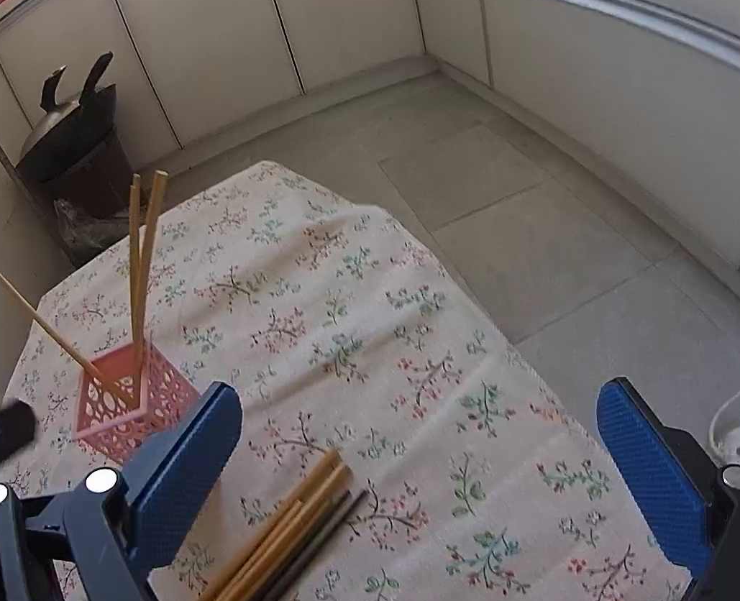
**Question:** Which object lies further away from the lens, the point at <434, 482> or the point at <367, 391>?
**Answer:** Comparing how far the point at <434, 482> and the point at <367, 391> are from the camera, the farther is the point at <367, 391>.

**Question:** Give me the range from the camera to the point at <653, 48>.
**Answer:** The point at <653, 48> sits 45.5 cm from the camera.

**Question:** What's the distance to the point at <264, 575> from the camera position?
**Answer:** Looking through the camera, the point at <264, 575> is about 26.5 cm away.

**Question:** Please tell me the depth of the point at <526, 147> as seen from the camera.
**Answer:** The point at <526, 147> appears at a camera distance of 92.9 cm.

**Question:** Tell me if the point at <298, 8> is nearer to the camera than 40 cm.
**Answer:** No

**Question:** Please report the distance between the lens and the point at <455, 346>.
**Answer:** As far as I can tell, the point at <455, 346> is 34.8 cm from the camera.

**Question:** What's the spatial distance between the point at <455, 346> and the point at <653, 48>?
**Answer:** The direct distance between the point at <455, 346> and the point at <653, 48> works out to 51.9 cm.

